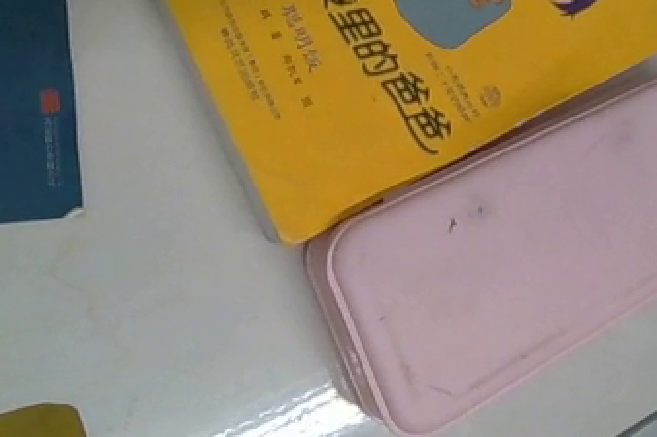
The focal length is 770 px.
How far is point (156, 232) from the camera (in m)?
0.268
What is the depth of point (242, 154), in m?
0.265
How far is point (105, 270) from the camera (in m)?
0.260
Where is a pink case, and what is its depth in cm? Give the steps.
Position in the image: (529, 253)
Edge pixels: (478, 154), (586, 340)
Size in the image = sqrt((586 - 478)^2 + (340 - 154)^2) = 215 px
Real size: about 9.1 cm
Distance = focal length * real size / size in the image = 770 * 9.1 / 215 = 32.6 cm
